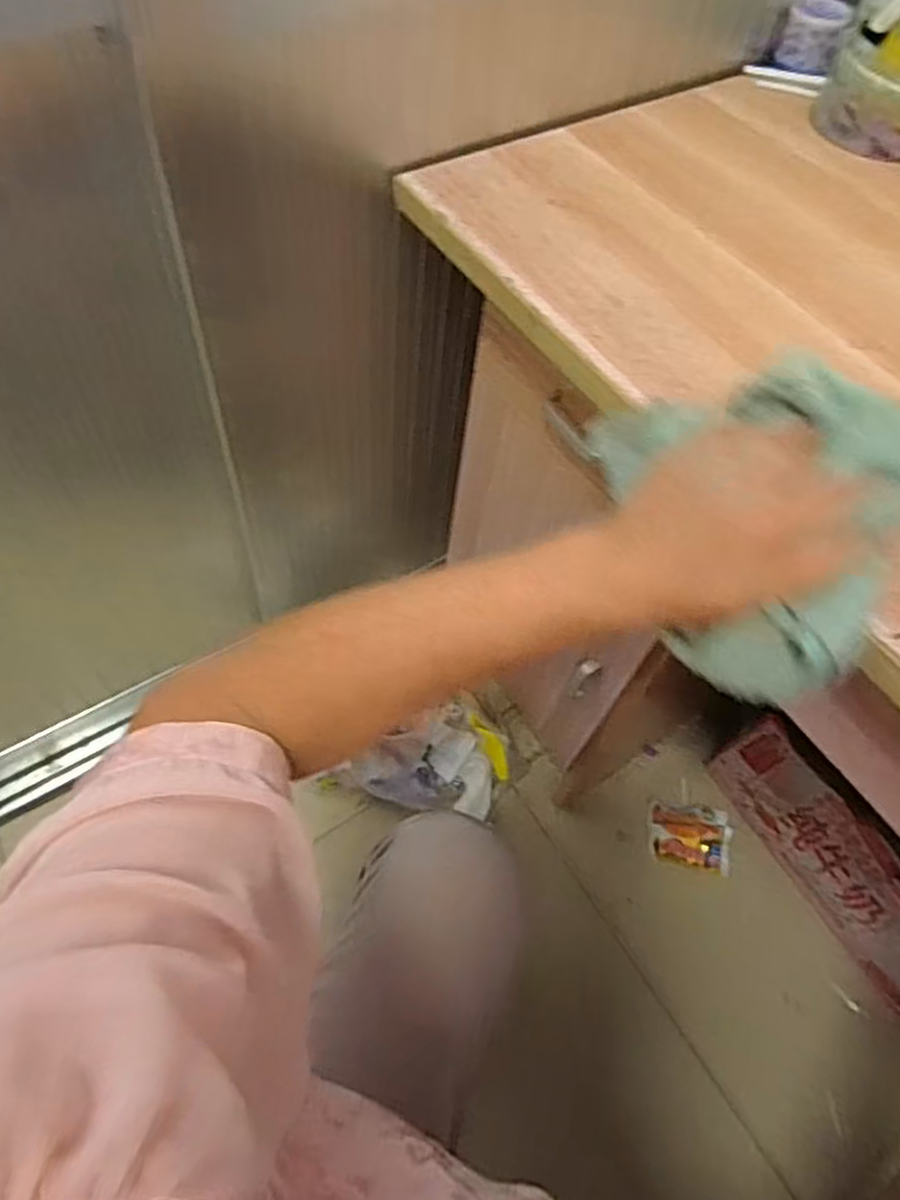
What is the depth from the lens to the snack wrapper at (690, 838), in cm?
96.9
